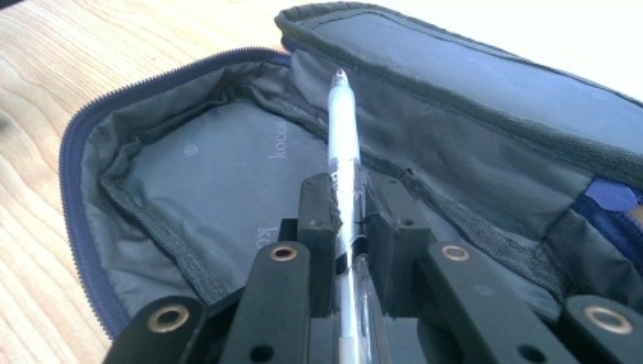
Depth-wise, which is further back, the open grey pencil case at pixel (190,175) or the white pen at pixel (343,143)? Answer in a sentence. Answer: Comparing how far the open grey pencil case at pixel (190,175) and the white pen at pixel (343,143) are from the camera, the farther is the open grey pencil case.
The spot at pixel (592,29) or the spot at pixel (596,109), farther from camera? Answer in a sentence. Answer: In terms of distance to the camera, between the spot at pixel (592,29) and the spot at pixel (596,109) the larger belongs to the spot at pixel (592,29).
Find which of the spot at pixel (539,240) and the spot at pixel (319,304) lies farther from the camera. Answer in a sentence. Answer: Between the spot at pixel (539,240) and the spot at pixel (319,304), the object deeper in the scene is the spot at pixel (539,240).
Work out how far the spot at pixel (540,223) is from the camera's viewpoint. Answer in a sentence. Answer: The distance between the camera and the spot at pixel (540,223) comes out to 13.0 centimeters.
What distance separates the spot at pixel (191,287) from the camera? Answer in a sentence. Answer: The image puts the spot at pixel (191,287) at a depth of 12.3 centimeters.
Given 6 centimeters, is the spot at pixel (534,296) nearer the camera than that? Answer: No.
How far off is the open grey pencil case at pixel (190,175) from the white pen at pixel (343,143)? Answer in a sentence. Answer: Taking depth into account, the white pen at pixel (343,143) and the open grey pencil case at pixel (190,175) are 8.2 centimeters apart.
